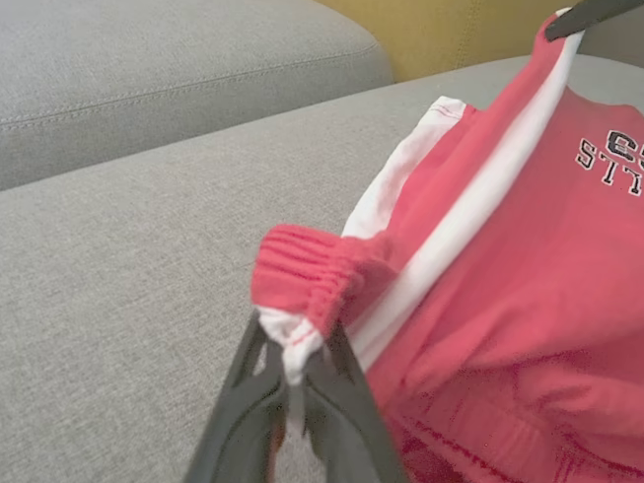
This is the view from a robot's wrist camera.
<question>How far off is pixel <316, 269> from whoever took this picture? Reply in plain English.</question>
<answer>Looking through the camera, pixel <316, 269> is about 9.9 centimeters away.</answer>
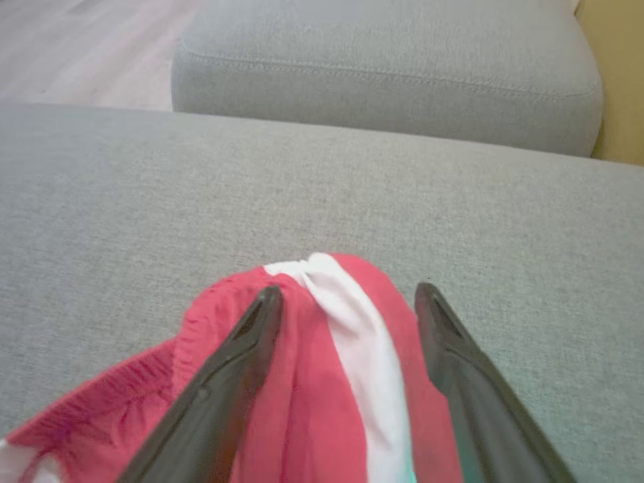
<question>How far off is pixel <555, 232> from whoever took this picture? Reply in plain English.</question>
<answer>Looking through the camera, pixel <555, 232> is about 19.1 centimeters away.</answer>
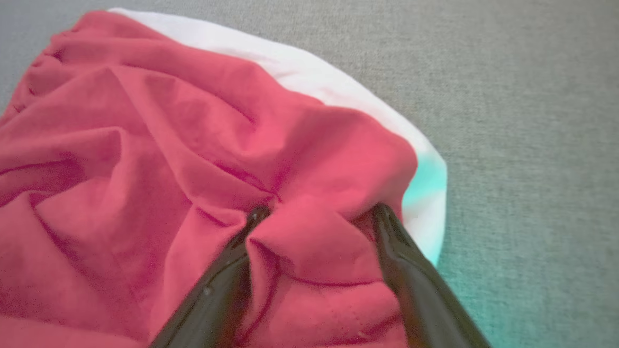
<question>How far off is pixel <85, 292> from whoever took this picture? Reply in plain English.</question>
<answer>Looking through the camera, pixel <85, 292> is about 9.1 centimeters away.</answer>
